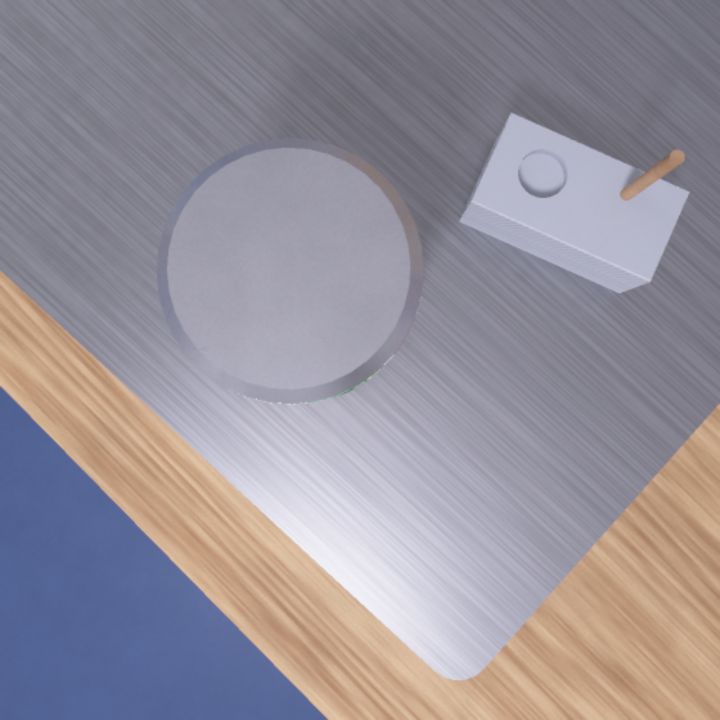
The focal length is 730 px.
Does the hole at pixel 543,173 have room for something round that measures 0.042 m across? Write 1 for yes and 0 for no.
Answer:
0
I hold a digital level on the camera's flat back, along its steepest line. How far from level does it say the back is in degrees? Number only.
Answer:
2
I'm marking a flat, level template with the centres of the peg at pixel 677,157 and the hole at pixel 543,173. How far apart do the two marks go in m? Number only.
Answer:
0.033
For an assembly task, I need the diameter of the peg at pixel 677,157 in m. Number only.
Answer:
0.005
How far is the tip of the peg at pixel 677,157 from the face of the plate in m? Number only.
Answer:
0.044
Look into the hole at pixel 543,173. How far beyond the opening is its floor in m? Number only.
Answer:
0.005
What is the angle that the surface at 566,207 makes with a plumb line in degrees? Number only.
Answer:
90
